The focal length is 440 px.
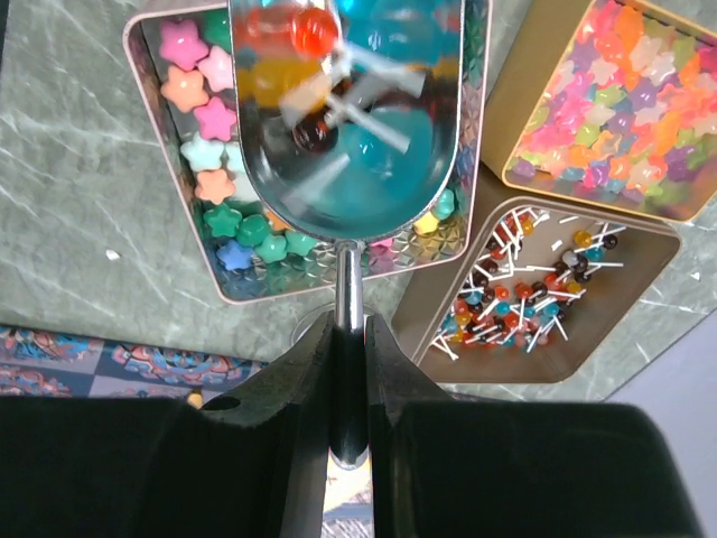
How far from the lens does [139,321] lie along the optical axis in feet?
1.12

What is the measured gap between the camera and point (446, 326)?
0.41m

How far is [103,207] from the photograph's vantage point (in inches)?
10.97

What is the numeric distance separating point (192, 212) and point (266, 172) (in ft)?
0.48

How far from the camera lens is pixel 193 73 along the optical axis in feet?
0.76

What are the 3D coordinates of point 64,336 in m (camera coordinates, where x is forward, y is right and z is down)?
(0.326, -0.226, 0.052)

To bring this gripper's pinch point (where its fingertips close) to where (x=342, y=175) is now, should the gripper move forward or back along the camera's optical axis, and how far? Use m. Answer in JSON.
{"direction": "back", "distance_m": 0.019}

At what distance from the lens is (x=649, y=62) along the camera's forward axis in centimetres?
28.9

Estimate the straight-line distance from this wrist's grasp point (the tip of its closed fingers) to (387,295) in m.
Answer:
0.24

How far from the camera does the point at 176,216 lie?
0.29 m

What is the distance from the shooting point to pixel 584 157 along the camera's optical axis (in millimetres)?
327

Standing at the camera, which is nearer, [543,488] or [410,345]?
[543,488]

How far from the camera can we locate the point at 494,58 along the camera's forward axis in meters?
0.28

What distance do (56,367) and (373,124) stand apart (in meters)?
0.35

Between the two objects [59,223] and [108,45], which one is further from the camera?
[59,223]

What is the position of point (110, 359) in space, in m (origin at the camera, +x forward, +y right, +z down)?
(0.339, -0.200, 0.071)

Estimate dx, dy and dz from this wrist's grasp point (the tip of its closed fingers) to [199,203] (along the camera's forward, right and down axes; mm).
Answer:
(129, -101, -59)

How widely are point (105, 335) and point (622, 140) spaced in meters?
0.42

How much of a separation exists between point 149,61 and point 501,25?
20.3cm

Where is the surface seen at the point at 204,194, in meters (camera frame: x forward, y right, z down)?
(0.268, -0.099, -0.044)

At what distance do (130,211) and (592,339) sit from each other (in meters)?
0.41

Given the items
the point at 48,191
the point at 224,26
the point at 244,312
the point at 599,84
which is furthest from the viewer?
the point at 244,312

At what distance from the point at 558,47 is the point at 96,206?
0.953ft

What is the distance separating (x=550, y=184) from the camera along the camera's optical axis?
315mm

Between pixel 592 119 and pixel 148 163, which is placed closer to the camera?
pixel 148 163

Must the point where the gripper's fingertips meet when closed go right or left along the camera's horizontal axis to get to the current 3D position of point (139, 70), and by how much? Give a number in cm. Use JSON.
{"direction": "left", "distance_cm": 10.0}

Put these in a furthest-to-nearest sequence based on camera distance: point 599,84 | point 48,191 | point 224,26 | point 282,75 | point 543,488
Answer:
1. point 599,84
2. point 48,191
3. point 224,26
4. point 282,75
5. point 543,488
